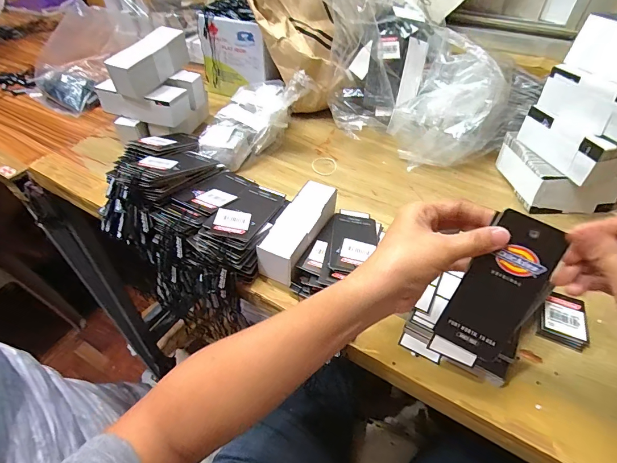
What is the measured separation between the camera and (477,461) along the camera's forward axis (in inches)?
19.14

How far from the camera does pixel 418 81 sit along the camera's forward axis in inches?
22.71

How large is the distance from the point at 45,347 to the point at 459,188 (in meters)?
1.44

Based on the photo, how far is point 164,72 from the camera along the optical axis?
1.646 feet

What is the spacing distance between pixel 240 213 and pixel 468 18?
25.07 inches

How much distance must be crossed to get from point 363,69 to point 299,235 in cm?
37.1

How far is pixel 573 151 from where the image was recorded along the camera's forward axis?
424 millimetres

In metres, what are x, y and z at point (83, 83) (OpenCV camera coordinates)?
(-0.420, -0.275, 0.644)

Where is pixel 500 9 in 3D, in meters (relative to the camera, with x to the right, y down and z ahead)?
(0.356, -0.414, 0.670)

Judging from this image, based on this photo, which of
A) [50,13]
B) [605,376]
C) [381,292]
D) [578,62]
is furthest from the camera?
[50,13]

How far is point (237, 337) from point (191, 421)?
0.07 metres

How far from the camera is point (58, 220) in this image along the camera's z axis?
0.57 meters

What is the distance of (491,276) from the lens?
26.7 cm

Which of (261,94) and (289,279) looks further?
(261,94)

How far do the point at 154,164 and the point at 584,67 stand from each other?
1.631 feet

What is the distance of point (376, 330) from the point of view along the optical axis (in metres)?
0.34

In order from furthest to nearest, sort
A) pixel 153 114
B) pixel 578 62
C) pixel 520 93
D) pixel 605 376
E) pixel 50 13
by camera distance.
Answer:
pixel 50 13, pixel 520 93, pixel 153 114, pixel 578 62, pixel 605 376

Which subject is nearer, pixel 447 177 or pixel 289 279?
pixel 289 279

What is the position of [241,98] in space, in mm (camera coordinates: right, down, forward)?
(-105, -206, 545)

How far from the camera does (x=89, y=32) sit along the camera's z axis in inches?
26.26

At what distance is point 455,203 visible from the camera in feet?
0.89

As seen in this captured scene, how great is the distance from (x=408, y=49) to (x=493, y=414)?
507 mm

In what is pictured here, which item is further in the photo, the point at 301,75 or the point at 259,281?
the point at 301,75
